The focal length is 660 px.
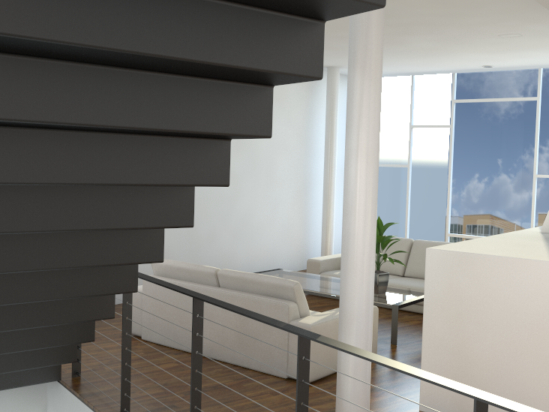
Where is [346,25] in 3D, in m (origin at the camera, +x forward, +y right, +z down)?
(5.41, 0.59, -1.48)

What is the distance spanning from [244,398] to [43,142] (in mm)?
2058

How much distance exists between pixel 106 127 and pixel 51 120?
15cm

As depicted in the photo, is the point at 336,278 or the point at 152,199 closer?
the point at 152,199

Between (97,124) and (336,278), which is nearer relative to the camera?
(97,124)

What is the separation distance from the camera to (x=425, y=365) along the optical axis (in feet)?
11.1

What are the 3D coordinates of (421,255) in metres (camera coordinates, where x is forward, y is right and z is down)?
(6.24, 1.39, 0.47)

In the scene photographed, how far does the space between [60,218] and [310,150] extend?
19.1 ft

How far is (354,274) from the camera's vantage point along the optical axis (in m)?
2.82

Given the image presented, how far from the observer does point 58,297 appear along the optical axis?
2755 millimetres

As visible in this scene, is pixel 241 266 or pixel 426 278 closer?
pixel 426 278

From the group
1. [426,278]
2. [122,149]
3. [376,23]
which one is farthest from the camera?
[426,278]

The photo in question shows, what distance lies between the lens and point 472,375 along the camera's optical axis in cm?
324

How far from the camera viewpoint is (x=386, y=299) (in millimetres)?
4864

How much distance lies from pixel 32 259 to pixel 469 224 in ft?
20.5

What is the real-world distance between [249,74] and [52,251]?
3.62 feet

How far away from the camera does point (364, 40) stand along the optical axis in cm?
275

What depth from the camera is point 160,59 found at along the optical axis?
1652 mm

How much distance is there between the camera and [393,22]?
17.1 feet

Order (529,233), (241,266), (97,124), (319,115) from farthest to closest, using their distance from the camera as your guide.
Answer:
1. (319,115)
2. (241,266)
3. (529,233)
4. (97,124)

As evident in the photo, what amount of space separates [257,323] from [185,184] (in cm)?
194

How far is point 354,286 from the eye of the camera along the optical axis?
2818mm

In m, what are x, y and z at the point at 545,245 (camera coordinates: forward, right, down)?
(3.63, 1.50, 0.22)
